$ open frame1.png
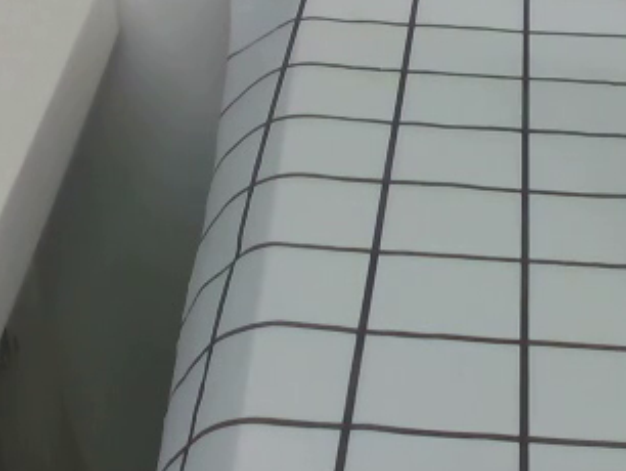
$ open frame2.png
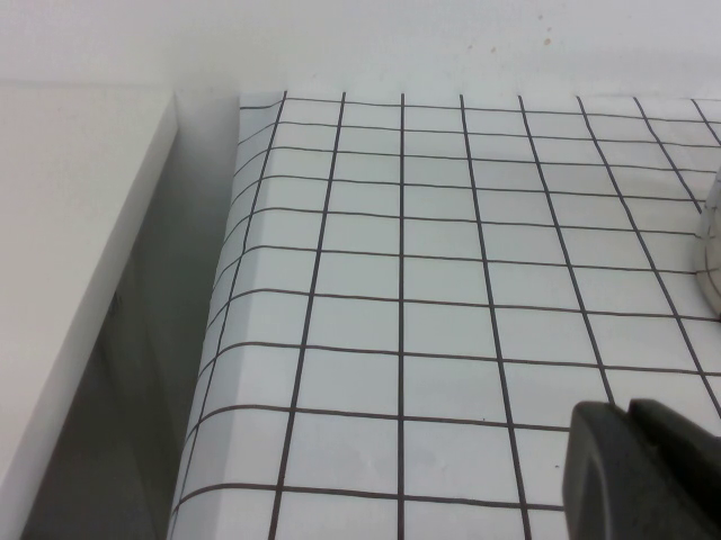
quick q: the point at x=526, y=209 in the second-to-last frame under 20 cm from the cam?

No.

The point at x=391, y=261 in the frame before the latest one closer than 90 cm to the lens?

Yes.

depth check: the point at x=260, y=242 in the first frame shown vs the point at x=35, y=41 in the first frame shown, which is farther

The point at x=35, y=41 in the first frame shown.

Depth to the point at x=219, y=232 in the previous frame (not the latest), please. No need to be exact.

Roughly 40 cm.

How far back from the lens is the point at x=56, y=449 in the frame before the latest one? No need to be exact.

Roughly 66 cm.

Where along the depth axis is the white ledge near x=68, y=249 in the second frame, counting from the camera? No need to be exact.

Roughly 37 cm.

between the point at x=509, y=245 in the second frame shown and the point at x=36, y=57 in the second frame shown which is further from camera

The point at x=36, y=57 in the second frame shown.

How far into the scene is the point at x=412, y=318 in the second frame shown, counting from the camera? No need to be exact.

Roughly 34 cm.

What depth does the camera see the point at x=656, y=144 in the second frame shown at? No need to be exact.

Roughly 49 cm.

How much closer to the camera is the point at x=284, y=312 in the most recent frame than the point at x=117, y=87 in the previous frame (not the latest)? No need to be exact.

25 cm.

